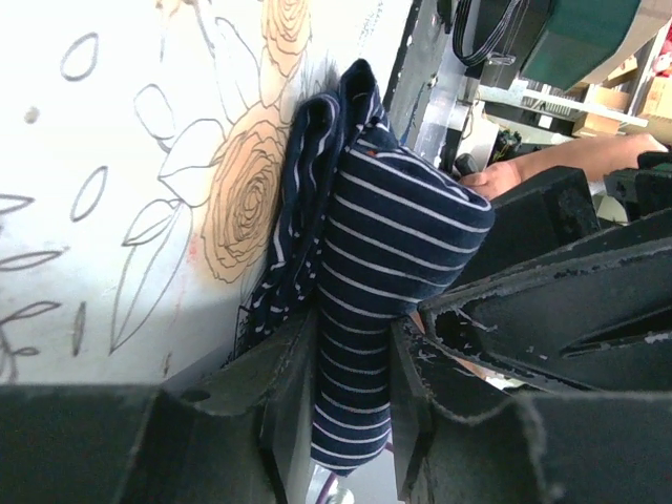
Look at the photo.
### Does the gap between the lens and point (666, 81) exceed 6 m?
no

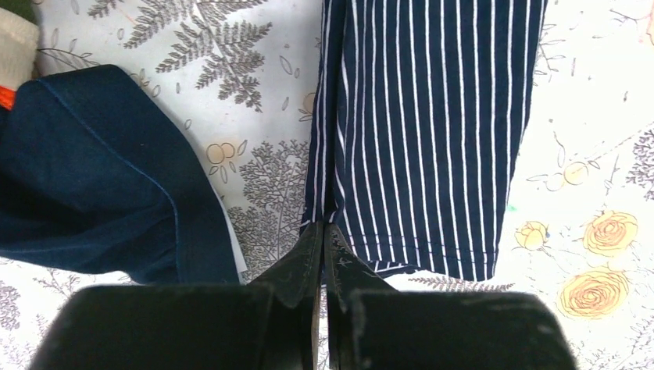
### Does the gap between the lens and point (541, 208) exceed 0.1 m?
yes

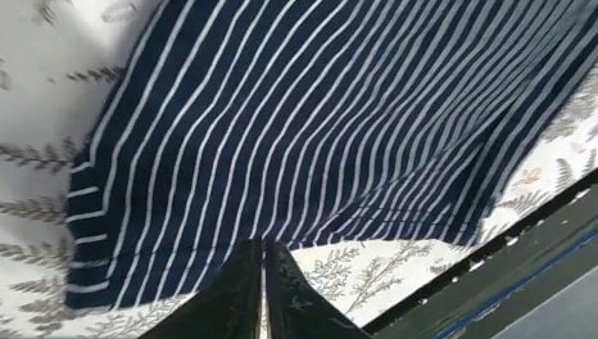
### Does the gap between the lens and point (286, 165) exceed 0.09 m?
yes

